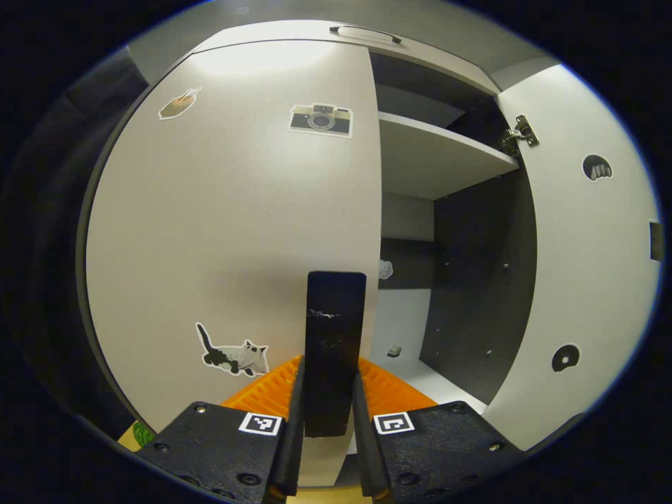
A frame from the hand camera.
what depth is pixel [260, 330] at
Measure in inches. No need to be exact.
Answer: About 5 inches
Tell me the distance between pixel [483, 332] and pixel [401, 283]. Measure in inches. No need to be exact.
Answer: About 8 inches
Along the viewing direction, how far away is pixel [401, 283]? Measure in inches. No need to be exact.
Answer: About 18 inches
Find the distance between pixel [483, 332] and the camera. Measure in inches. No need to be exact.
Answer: About 11 inches
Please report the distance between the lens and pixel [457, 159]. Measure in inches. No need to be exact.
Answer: About 10 inches
